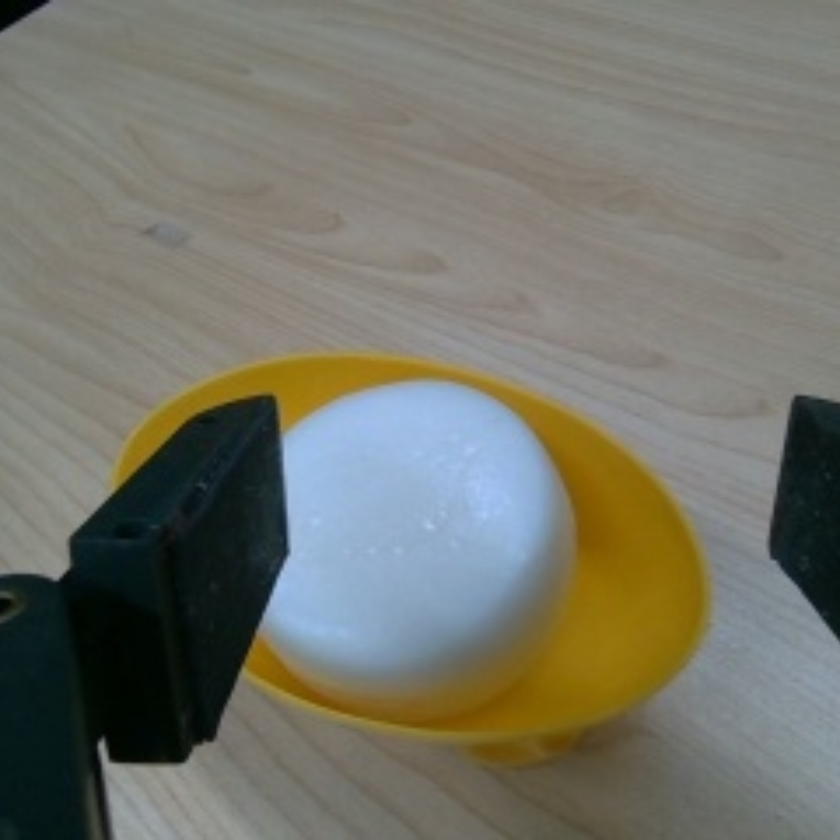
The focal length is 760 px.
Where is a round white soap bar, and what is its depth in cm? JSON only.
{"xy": [414, 603], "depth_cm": 13.1}
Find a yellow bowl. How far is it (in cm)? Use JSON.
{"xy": [631, 628], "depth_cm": 14.4}
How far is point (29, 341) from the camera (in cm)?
27.7
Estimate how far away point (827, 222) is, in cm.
25.4
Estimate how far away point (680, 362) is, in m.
0.230
